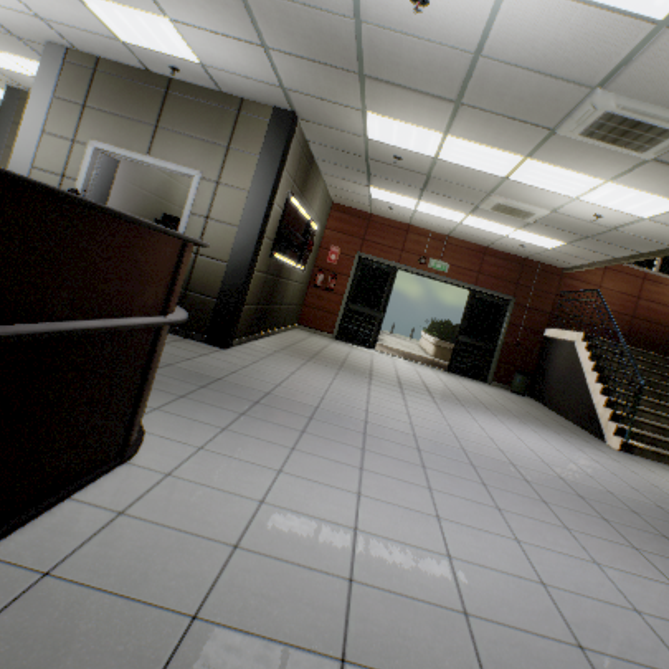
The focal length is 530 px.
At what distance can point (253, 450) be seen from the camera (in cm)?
358

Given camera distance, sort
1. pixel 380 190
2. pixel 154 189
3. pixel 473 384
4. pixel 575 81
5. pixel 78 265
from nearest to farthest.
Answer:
pixel 78 265 < pixel 575 81 < pixel 380 190 < pixel 154 189 < pixel 473 384

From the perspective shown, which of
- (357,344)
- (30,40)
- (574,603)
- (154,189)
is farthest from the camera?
(357,344)

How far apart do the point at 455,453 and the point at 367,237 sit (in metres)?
8.87

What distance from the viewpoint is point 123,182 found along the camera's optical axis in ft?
31.7

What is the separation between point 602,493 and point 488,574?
9.70 feet

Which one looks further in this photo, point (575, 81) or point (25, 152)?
point (25, 152)

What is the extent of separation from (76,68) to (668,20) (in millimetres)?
7093

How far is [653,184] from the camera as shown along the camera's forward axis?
552cm

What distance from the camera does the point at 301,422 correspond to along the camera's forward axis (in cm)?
460

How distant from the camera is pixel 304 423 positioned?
15.0ft

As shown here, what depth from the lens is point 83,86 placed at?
7148 millimetres

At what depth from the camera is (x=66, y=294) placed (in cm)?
188

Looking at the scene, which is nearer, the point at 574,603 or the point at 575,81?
the point at 574,603

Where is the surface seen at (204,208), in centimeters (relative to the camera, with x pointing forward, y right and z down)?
(711, -171, -170)

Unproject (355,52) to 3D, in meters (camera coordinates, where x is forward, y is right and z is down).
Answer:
(4.63, 0.21, -2.58)

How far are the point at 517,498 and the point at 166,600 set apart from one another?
9.84 ft

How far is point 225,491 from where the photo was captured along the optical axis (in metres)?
2.84

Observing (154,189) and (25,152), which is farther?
(154,189)

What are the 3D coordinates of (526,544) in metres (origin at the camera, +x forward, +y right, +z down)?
(3.20, 1.17, 1.25)

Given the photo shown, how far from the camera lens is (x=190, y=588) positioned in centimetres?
197

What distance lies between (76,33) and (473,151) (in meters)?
5.06

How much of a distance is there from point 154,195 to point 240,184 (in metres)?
4.67
